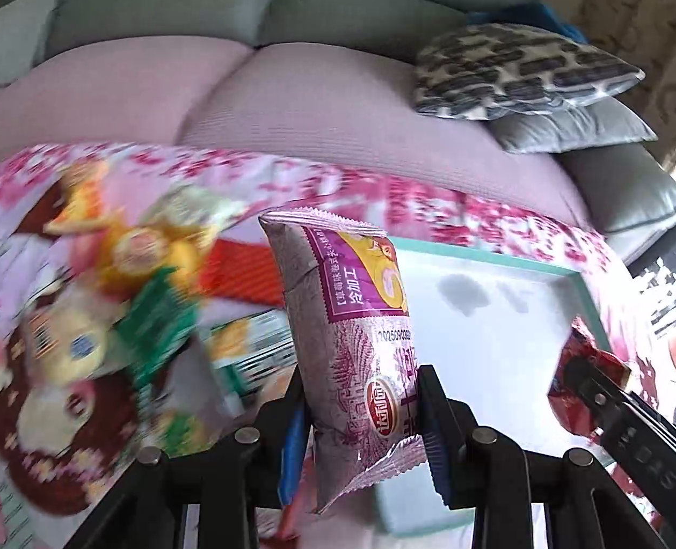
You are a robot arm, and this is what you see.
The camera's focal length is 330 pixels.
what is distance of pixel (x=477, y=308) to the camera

Close to 291 mm.

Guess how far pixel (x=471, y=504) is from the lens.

59 mm, roughly.

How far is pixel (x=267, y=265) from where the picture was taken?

About 264 mm.

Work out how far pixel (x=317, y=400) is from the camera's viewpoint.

96 mm from the camera.

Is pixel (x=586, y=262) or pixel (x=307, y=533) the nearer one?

Pretty sure it's pixel (x=307, y=533).

